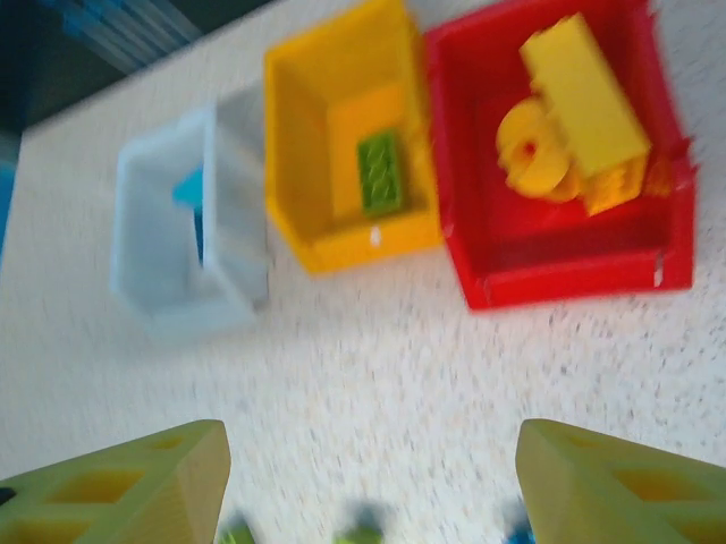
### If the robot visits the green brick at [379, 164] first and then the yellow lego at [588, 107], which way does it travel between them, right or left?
right

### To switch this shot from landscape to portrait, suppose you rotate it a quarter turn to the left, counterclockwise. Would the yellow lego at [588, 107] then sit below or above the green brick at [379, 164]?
above

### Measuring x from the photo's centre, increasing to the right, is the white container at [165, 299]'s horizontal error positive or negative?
negative

